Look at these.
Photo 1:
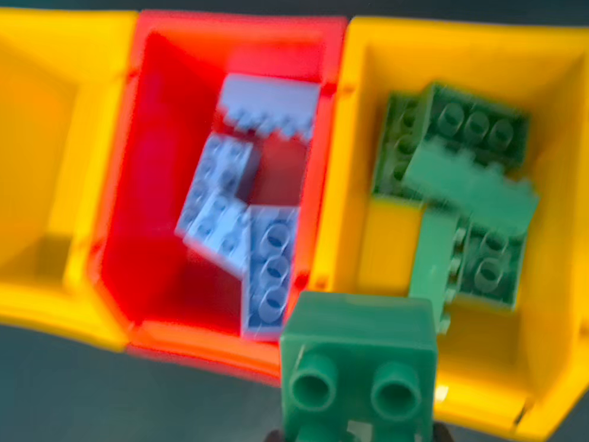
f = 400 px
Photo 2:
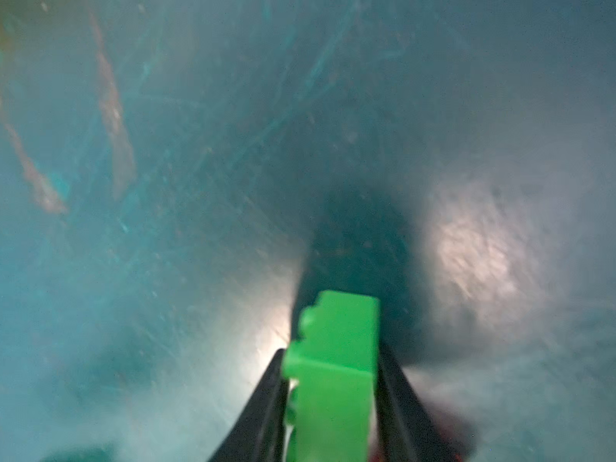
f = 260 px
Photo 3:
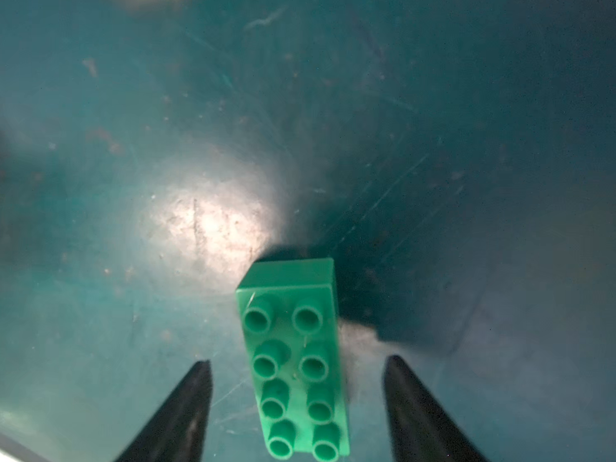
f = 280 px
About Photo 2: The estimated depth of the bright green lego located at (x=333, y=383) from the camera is 0.07 m.
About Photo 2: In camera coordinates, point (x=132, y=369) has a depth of 0.13 m.
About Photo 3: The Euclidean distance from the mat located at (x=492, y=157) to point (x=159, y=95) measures 0.11 m.
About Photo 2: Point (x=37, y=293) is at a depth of 0.13 m.
